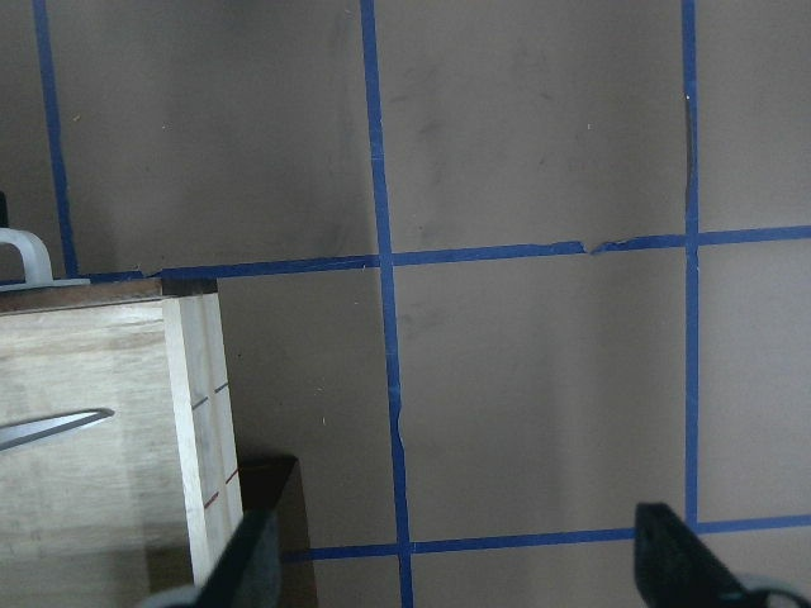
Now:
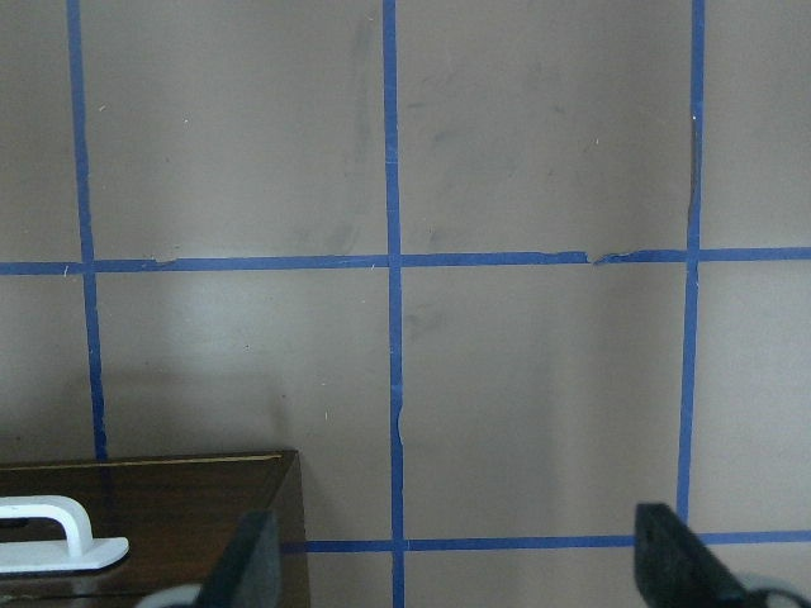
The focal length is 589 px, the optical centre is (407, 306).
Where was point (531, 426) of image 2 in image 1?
[533, 421]
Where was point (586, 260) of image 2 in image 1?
[582, 250]
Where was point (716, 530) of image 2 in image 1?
[727, 517]
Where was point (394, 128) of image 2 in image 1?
[378, 124]
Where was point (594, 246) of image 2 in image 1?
[590, 235]
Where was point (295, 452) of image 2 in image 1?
[295, 460]
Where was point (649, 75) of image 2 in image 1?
[639, 55]
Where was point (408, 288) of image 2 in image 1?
[401, 287]
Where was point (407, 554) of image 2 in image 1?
[414, 556]
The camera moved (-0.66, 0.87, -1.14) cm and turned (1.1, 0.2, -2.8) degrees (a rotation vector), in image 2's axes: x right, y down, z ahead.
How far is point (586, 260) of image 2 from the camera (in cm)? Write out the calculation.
In image 1: (582, 250)
Lens distortion: small
Corrected for the turn = (582, 250) rotated by (-1.1, -0.2, 2.8) degrees = (582, 270)
Parallax in y = 270 - 260 = 10 px
Pixels from centre = 270 - 306 = -36 px
Depth = (focal length * move down - pixels from centre * move ahead) / parallax = (589 * 0.87 - (-36) * (-1.14)) / 10 = (512.43 - 41.04) / 10 = 471.39 / 10 = 47.1 cm
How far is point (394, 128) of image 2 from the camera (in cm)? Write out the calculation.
In image 1: (378, 124)
Lens distortion: small
Corrected for the turn = (378, 124) rotated by (-1.1, -0.2, 2.8) degrees = (385, 135)
Parallax in x = 385 - 394 = -9 px, too small to triangulate
Depth by eye ~ 45.8 cm
